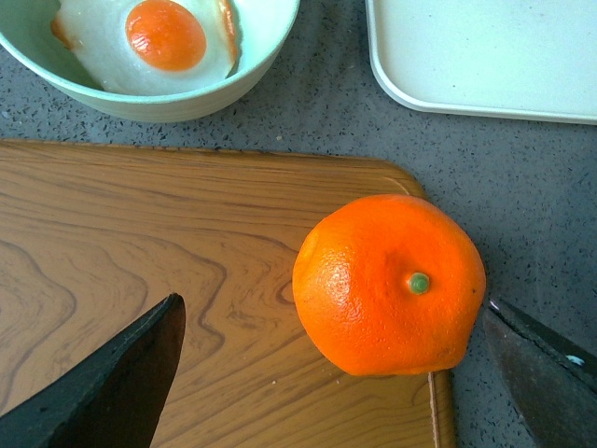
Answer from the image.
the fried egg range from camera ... 181 millimetres.
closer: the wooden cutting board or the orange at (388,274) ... The orange.
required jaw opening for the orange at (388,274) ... 72 millimetres.
